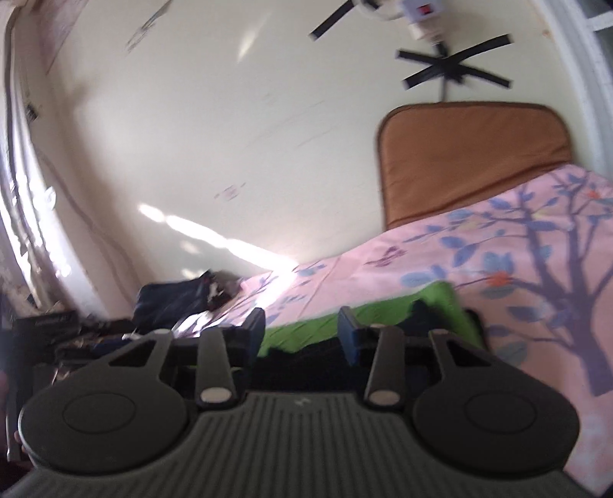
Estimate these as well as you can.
range to pixel (339, 155): 16.7 in
how much farther pixel (528, 212) is than pixel (397, 401): 8.0 in
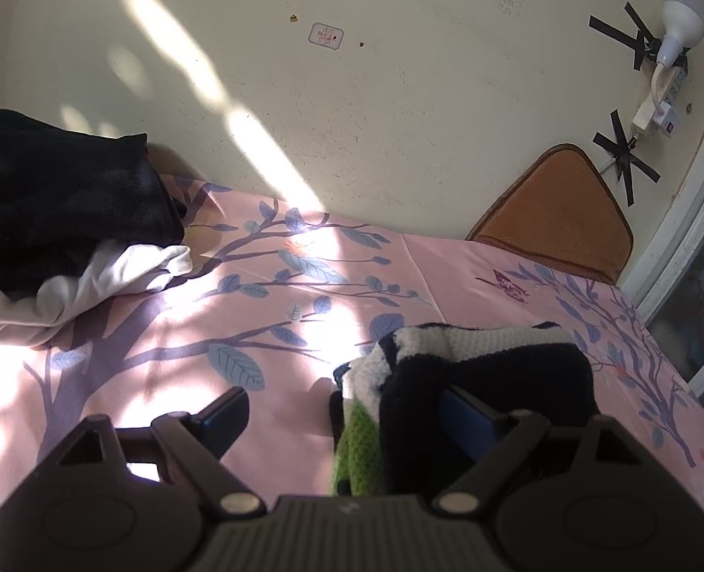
range to the cream wall at (390, 114): 15.9 in
how much farther pixel (556, 294) is than pixel (273, 133): 3.6 in
